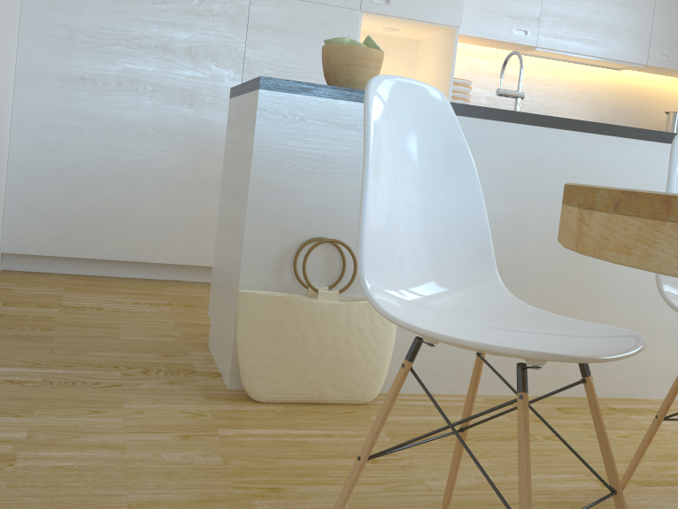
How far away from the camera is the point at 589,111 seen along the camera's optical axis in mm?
5321

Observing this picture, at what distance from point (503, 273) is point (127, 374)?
4.10ft

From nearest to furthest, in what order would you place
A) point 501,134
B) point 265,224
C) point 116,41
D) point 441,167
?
point 441,167, point 265,224, point 501,134, point 116,41

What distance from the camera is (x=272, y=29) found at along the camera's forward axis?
4.05 m

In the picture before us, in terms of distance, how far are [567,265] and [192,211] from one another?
6.89ft

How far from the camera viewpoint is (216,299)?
9.13 ft

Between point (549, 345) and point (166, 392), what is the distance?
1.32m

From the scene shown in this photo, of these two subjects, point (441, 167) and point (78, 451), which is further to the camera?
point (78, 451)

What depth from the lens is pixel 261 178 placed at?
2.34m

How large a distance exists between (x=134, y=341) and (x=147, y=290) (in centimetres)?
100

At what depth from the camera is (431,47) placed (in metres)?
4.69

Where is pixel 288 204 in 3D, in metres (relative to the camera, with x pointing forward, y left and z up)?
(2.38, 0.15, 0.15)

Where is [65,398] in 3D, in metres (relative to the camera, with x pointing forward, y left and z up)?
(2.16, 0.75, -0.39)

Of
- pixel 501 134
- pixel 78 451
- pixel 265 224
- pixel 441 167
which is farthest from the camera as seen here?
pixel 501 134

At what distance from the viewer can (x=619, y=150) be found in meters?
2.67

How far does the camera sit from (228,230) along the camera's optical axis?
8.66 ft

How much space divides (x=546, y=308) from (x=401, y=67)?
2614 mm

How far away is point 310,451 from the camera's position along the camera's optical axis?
1983 millimetres

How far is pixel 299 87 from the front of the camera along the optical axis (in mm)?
2330

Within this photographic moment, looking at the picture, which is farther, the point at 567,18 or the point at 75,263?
the point at 567,18

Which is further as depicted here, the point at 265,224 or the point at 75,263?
the point at 75,263

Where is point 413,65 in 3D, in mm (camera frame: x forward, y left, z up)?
(4907, -474, 1201)

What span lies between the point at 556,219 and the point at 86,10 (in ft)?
8.30
